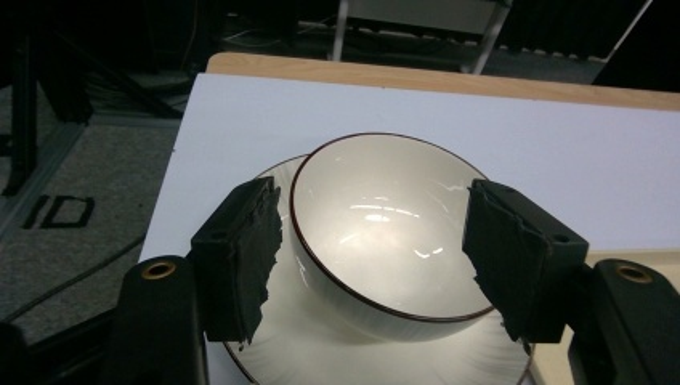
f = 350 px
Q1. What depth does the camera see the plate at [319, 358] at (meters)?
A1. 0.173 meters

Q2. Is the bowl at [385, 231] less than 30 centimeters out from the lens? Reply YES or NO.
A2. YES

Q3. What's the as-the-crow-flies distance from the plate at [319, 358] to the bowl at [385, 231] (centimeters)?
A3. 8.9 centimeters

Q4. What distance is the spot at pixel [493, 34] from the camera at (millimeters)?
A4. 1665 millimeters

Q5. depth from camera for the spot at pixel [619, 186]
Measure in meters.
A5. 0.334 meters

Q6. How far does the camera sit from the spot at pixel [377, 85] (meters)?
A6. 0.439 meters

